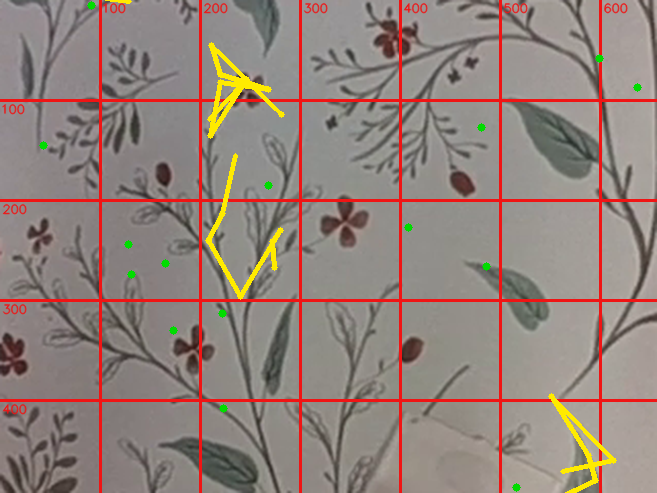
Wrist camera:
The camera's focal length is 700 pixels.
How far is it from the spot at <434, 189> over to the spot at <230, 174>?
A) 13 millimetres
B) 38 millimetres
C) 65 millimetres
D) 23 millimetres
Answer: C) 65 millimetres
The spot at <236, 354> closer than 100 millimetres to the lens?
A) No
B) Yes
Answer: A) No
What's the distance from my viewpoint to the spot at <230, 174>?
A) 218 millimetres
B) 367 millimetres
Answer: A) 218 millimetres
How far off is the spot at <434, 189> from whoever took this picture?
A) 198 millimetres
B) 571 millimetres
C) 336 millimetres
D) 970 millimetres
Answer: A) 198 millimetres
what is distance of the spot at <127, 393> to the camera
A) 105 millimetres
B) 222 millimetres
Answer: B) 222 millimetres
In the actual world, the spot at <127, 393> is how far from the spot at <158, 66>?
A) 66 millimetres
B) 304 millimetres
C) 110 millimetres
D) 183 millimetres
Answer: C) 110 millimetres
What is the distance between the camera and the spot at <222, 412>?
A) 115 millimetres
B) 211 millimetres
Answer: B) 211 millimetres
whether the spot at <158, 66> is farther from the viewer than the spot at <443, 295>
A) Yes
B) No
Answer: A) Yes
